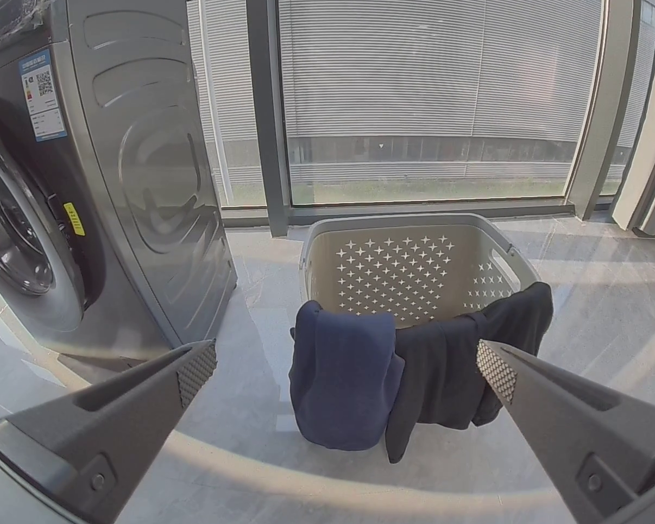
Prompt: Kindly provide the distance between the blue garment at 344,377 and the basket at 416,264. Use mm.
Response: 338

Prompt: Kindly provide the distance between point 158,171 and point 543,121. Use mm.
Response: 1445

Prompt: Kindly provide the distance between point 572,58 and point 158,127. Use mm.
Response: 1540

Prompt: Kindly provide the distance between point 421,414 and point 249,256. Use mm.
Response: 774

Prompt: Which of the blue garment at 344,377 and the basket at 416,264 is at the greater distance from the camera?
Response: basket

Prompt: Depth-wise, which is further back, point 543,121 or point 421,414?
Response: point 543,121

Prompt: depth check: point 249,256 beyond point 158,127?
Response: Yes

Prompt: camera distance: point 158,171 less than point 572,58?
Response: Yes

